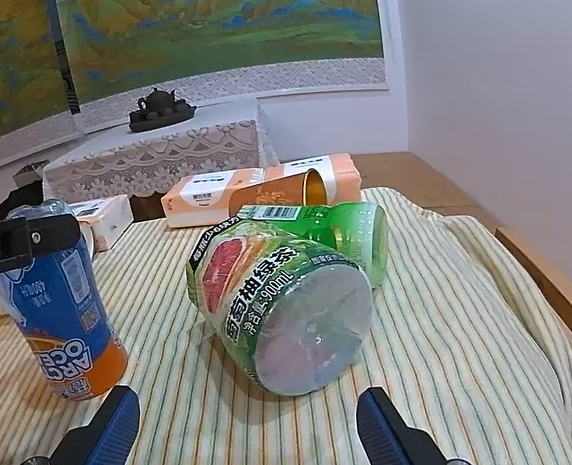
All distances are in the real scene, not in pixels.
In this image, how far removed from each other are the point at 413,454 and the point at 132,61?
6.206 feet

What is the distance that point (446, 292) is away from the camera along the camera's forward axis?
0.294 meters

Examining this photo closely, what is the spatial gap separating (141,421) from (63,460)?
151 mm

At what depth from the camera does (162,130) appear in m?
1.149

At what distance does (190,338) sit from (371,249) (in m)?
0.147

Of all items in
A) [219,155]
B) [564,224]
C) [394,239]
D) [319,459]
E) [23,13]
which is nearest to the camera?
[319,459]

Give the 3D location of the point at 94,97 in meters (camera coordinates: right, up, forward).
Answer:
(-0.917, 0.704, 1.622)

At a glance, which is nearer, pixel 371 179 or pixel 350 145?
pixel 371 179

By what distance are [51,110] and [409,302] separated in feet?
6.415

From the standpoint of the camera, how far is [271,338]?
176 mm

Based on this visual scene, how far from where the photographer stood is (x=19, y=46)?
4.650 ft

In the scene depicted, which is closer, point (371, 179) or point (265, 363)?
point (265, 363)

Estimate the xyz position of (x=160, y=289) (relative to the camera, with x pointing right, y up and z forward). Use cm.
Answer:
(-11.6, -5.2, 33.3)

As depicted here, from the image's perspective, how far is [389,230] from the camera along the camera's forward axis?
0.398 m

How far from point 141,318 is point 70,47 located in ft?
5.932

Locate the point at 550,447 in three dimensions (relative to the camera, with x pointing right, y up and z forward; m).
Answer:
(0.159, -0.113, 0.152)

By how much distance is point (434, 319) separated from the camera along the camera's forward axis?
265 mm

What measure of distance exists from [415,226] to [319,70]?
4.828 ft

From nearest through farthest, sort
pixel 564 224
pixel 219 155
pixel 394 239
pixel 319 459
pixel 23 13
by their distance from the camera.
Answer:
pixel 319 459 → pixel 394 239 → pixel 564 224 → pixel 219 155 → pixel 23 13

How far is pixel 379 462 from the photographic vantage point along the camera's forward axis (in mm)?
89

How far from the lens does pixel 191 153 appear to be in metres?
1.083

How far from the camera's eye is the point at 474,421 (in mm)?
180

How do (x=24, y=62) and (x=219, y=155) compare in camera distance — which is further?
(x=24, y=62)
